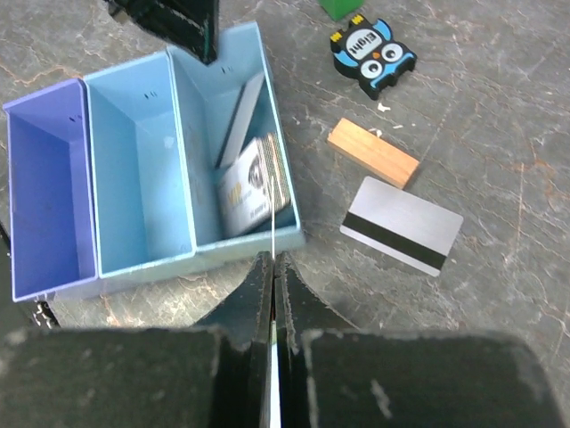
<question>teleop here, will the block located at x=376, y=155 fit between the pads at 5.7 cm open? True or false?</question>
<answer>true</answer>
<question>Please, the length of the block located at x=376, y=155?</question>
<answer>That's around 7.4 cm.</answer>
<question>How much distance separates the camera from the block located at x=376, y=155?</question>
<answer>I'd estimate 31.6 cm.</answer>
